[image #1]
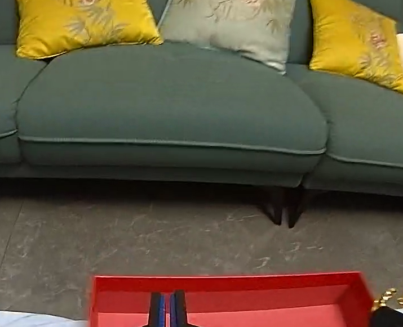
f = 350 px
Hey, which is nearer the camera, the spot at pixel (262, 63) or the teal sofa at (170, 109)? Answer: The teal sofa at (170, 109)
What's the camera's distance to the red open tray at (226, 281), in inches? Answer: 10.4 in
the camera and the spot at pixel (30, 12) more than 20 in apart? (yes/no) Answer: Yes
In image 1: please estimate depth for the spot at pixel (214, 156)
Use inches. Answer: 29.5 in
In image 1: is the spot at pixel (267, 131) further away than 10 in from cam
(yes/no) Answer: Yes
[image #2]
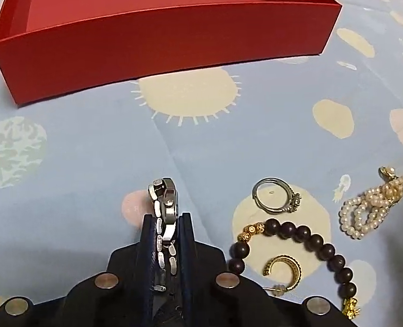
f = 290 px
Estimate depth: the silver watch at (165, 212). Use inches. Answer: 4.7 in
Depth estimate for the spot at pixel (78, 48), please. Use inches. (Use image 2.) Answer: 5.5 in
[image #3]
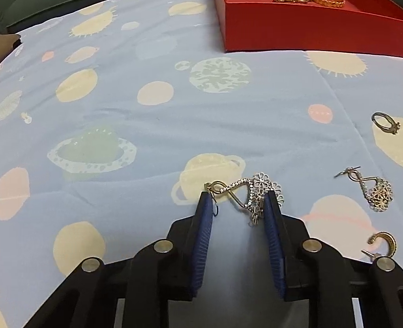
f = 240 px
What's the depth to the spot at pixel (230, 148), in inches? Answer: 5.9 in
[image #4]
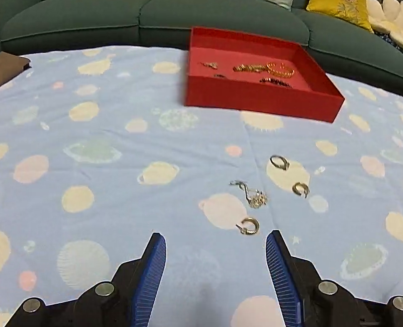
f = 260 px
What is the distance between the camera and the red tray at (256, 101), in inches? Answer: 13.9 in
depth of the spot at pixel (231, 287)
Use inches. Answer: 7.5 in
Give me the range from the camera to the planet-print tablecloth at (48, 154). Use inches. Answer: 10.6 in
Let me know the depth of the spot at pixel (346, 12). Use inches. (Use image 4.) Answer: 42.8 in
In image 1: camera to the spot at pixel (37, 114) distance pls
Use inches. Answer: 26.0 in
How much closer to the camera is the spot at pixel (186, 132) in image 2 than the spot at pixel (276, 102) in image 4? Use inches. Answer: 7.6 in
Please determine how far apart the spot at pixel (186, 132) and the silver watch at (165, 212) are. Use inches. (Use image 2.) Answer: 2.2 in
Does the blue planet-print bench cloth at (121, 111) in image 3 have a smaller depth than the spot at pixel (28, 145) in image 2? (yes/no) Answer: No
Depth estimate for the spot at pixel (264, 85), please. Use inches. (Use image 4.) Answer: 13.1 in
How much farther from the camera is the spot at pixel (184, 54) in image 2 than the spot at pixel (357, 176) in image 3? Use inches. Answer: 1.8 in
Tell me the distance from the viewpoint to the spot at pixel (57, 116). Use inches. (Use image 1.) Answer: 26.2 in
